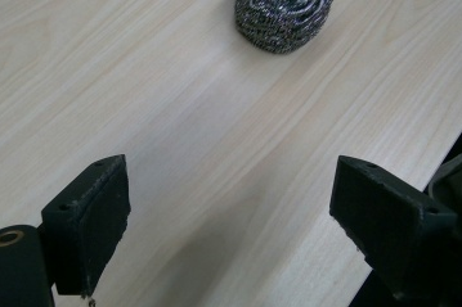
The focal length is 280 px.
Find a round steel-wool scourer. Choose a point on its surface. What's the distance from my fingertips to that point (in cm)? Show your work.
Where the fingertips would meet: pixel (229, 172), depth ~ 11.4 cm
Round steel-wool scourer: pixel (278, 23), depth ~ 15.8 cm
Forward = object depth - fingertip depth = 15.8 - 11.4 = 4.4 cm
Right of the fingertips ~ 3.2 cm
Down from the fingertips ~ -8.2 cm
Straight-line distance = sqrt(forward**2 + right**2 + down**2) = sqrt(4.4**2 + 3.2**2 + (-8.2)**2) = 9.8 cm
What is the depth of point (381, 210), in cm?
7.5
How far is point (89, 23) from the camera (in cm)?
18.9
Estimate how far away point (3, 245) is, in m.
0.061
